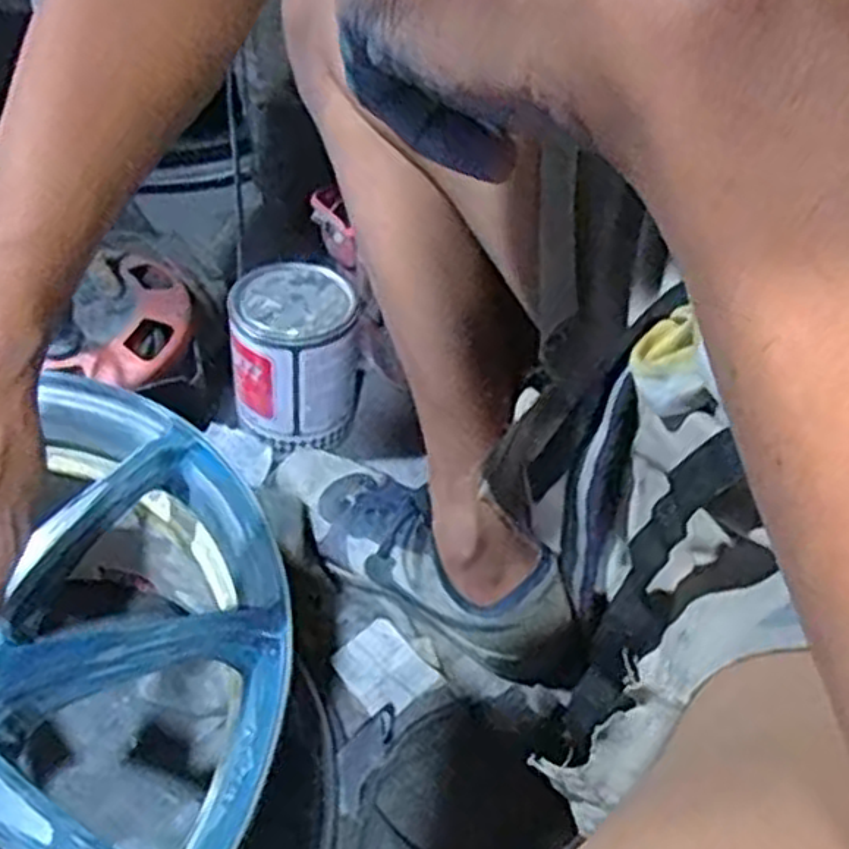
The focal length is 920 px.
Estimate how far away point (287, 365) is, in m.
0.735
